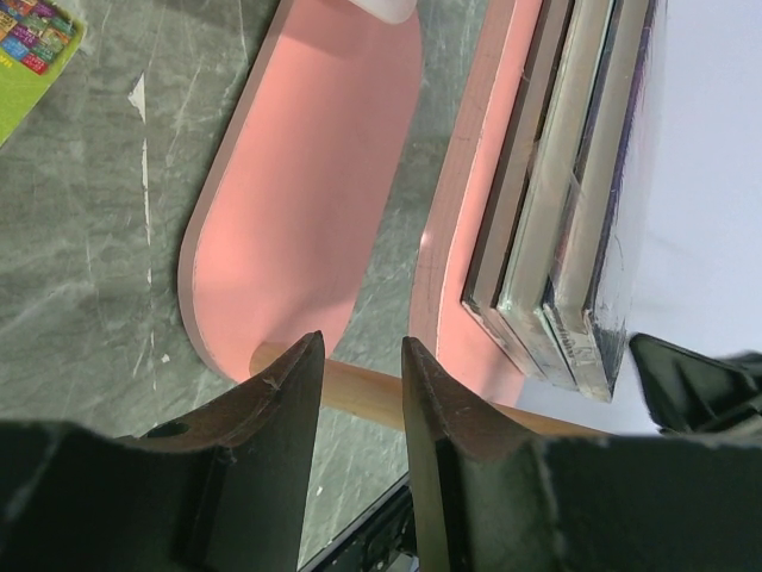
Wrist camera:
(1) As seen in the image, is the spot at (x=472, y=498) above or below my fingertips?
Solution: The spot at (x=472, y=498) appears below the fingertips in the image.
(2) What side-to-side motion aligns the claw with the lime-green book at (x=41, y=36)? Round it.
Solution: Best guess: 14cm to the left.
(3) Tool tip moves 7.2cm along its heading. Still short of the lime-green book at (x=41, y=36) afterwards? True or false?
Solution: true
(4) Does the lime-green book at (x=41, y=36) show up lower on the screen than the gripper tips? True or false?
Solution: False.
